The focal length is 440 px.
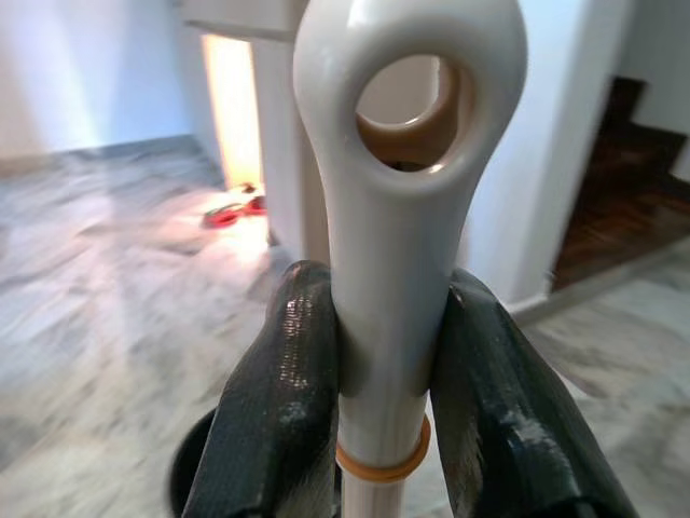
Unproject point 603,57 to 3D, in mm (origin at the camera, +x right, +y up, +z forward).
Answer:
(535, 423, 931)

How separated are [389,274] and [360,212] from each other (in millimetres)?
11

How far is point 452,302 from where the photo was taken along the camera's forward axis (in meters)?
0.08

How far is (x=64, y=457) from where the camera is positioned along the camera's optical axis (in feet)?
3.07

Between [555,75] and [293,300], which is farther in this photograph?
[555,75]

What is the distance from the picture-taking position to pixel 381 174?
59 mm

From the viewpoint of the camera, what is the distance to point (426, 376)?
0.279 feet

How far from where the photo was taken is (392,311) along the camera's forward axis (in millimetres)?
72

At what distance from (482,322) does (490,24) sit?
4.4 centimetres

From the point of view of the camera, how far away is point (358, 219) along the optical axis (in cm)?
6.4

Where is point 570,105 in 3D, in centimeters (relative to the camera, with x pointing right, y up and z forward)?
(47.9, 33.2, 95.6)

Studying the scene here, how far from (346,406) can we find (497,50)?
7.0 centimetres

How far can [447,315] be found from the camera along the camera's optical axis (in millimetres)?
79

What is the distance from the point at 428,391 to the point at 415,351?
0.02 m

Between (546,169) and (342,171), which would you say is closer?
(342,171)

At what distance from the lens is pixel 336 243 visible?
70 mm

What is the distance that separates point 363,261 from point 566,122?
1.06m

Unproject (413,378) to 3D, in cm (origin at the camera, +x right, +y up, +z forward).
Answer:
(1.2, -2.3, 8.3)

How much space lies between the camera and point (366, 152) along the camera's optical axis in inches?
2.35

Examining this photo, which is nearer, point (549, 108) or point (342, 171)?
point (342, 171)
